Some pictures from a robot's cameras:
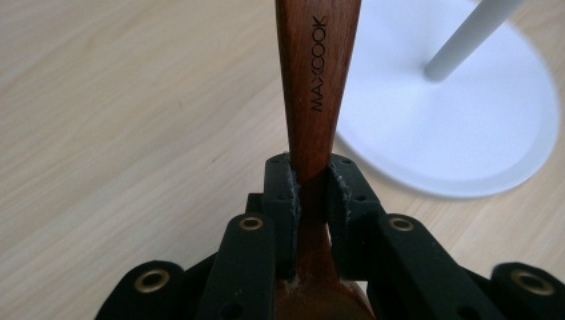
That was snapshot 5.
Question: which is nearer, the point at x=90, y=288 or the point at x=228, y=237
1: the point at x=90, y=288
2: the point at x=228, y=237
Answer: 2: the point at x=228, y=237

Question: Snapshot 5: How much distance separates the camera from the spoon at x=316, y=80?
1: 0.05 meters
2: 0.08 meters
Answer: 2: 0.08 meters

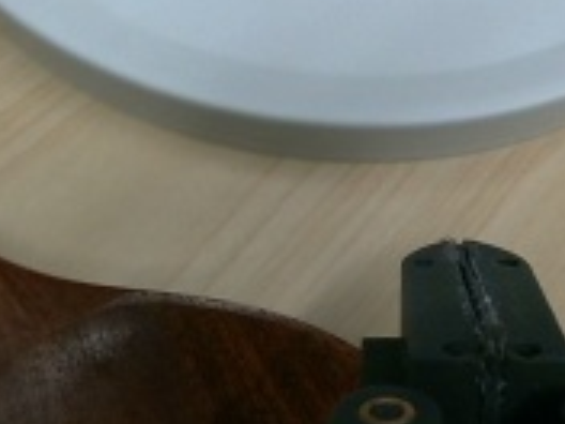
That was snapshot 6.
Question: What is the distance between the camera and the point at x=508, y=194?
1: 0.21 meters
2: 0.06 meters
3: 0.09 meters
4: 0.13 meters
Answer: 4: 0.13 meters

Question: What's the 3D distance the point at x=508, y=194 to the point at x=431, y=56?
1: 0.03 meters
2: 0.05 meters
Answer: 1: 0.03 meters

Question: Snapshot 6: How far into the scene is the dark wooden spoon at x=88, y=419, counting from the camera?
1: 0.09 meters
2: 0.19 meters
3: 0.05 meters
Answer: 1: 0.09 meters

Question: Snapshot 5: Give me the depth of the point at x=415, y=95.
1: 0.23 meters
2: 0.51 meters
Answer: 1: 0.23 meters

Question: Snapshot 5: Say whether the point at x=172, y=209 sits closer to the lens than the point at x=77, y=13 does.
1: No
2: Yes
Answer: 2: Yes

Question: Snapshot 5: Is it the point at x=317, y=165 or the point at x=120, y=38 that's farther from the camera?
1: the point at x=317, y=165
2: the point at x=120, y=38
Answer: 2: the point at x=120, y=38

